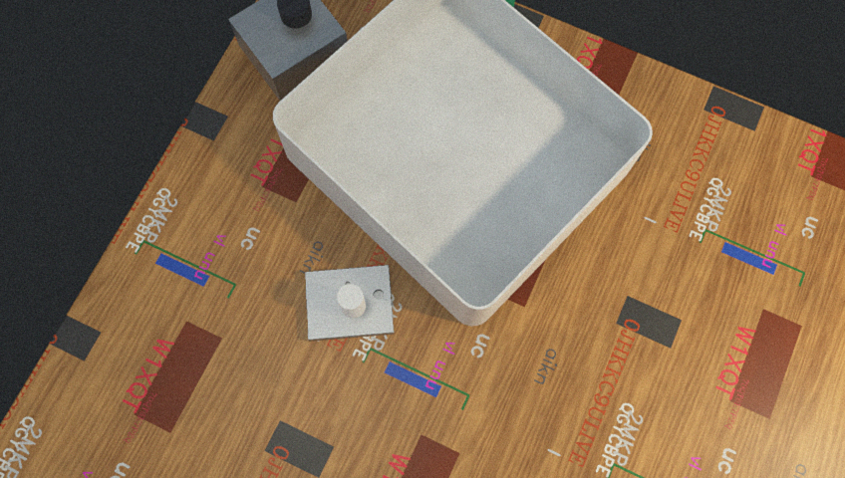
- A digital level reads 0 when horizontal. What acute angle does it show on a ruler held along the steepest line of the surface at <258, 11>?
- approximately 0°
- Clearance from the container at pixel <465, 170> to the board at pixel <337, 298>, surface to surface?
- approximately 9 mm
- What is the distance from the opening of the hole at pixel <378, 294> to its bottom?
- approximately 6 mm
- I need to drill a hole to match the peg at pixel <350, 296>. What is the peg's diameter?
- approximately 23 mm
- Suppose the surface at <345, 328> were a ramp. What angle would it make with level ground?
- approximately 0°
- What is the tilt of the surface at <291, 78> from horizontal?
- approximately 90°
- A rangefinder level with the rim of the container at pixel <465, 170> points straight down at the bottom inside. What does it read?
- approximately 77 mm
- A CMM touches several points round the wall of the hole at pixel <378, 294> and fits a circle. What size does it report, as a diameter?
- approximately 10 mm
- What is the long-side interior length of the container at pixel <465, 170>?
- approximately 267 mm
